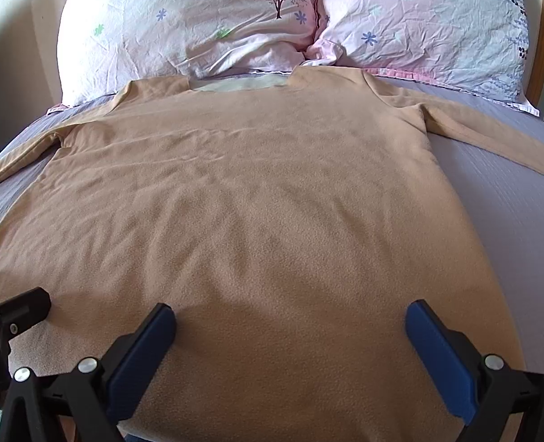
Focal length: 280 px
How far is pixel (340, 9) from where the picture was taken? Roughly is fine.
15 in.
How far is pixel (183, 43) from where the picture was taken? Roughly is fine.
16 in.
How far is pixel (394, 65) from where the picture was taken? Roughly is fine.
17 in.
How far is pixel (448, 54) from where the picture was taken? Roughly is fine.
14 in.
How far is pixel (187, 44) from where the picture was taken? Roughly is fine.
16 in.
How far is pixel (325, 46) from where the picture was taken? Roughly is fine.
16 in.
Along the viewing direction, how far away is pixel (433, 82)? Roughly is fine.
17 in.
